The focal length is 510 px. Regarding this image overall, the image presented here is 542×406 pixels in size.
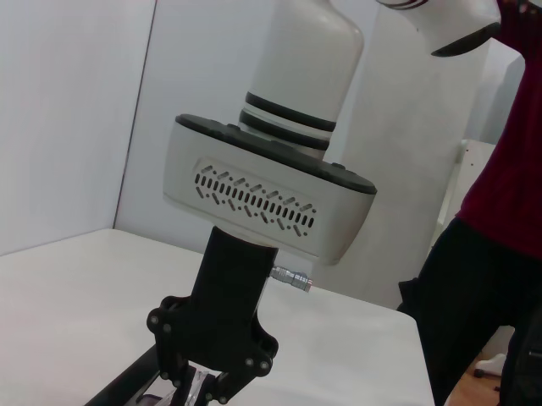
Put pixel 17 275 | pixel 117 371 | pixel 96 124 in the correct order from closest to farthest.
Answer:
pixel 117 371, pixel 17 275, pixel 96 124

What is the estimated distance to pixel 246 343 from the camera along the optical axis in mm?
308

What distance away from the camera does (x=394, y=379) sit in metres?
0.597

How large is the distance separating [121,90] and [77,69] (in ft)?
0.426

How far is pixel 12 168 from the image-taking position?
66.9 centimetres

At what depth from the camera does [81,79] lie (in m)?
0.767

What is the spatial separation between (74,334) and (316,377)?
25.7cm

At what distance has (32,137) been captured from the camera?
69.2 centimetres

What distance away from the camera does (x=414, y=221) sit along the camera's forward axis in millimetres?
1779

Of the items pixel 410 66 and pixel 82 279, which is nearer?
pixel 82 279

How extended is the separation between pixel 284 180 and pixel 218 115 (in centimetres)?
69.3

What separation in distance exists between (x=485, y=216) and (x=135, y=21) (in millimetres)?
725

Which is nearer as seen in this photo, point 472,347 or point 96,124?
point 96,124

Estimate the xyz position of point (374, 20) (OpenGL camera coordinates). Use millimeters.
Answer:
(183, 309, -870)

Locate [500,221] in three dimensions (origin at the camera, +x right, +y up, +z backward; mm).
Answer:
(439, -30, -969)

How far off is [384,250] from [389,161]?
1.018 ft

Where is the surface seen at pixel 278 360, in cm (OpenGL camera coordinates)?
(1.4, -17.3, -57.3)

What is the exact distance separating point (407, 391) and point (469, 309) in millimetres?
473

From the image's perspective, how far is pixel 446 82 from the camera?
168.8 centimetres

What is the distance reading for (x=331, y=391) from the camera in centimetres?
53.4

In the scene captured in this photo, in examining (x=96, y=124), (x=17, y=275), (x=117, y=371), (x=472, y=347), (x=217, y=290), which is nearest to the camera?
(x=217, y=290)

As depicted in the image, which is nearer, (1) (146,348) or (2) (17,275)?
(1) (146,348)

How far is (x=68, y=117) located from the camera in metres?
0.757
